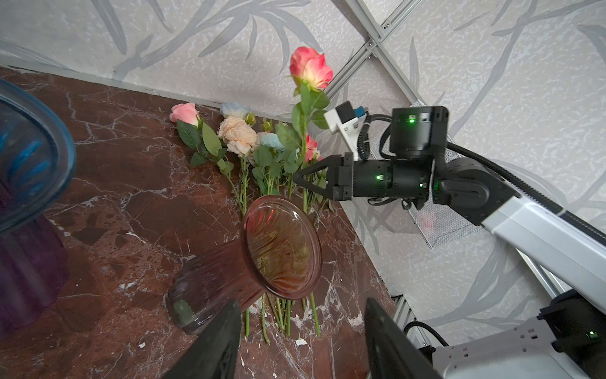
Prompt: From this vantage point, how far off is the flowers seen at (x=237, y=136)? A rough figure will do.
Response: 19 inches.

Prompt: Camera distance of point (x=52, y=60)? A rough figure will do.
Response: 14 inches.

Prompt: Of point (x=191, y=24) and point (x=122, y=292), which one is farther from the camera?
Response: Point (x=191, y=24).

Prompt: please estimate depth for point (x=363, y=143)
A rough figure will do.
Response: 13 inches.

Prompt: Please estimate how far the flowers seen at (x=237, y=136) lies from point (x=363, y=143). A rough figure will do.
Response: 11 inches.

Prompt: How far does point (x=333, y=226) lie from the point of view of this shot? A rough figure will do.
Response: 27 inches.

